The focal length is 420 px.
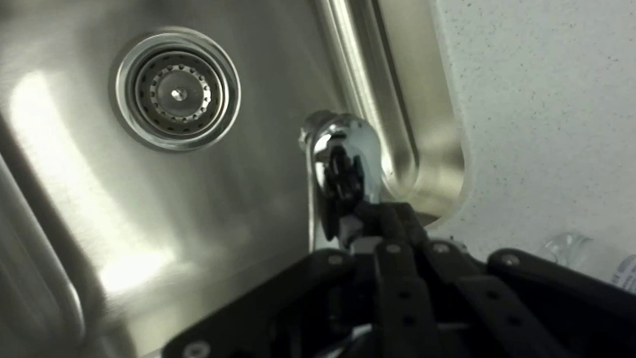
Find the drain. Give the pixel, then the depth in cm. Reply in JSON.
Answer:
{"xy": [177, 93], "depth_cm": 40.7}

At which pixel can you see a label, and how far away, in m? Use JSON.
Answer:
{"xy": [624, 270], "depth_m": 0.319}

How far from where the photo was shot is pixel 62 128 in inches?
14.70

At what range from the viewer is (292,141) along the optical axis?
434 millimetres

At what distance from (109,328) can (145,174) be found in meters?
0.150

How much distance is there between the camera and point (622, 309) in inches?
3.92

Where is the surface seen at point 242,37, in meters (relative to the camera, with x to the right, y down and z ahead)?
(-0.074, -0.137, 0.404)

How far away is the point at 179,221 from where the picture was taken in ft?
1.371

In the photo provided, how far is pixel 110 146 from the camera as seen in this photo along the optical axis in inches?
15.28

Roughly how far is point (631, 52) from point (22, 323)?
55.9cm

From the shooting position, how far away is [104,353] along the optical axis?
1.184 ft

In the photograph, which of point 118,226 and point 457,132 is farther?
point 118,226

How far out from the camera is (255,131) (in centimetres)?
42.4

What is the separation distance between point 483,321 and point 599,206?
0.361m

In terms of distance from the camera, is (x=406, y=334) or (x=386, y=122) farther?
(x=386, y=122)

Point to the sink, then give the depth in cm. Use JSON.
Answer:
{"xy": [231, 187], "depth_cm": 42.7}

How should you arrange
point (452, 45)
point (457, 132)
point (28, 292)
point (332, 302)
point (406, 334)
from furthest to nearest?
point (28, 292) > point (457, 132) > point (452, 45) > point (332, 302) > point (406, 334)

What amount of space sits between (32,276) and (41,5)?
23.4 centimetres

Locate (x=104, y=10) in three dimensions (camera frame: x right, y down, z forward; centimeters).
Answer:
(-18.9, -14.9, 36.7)

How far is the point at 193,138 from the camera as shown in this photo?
1.351 ft
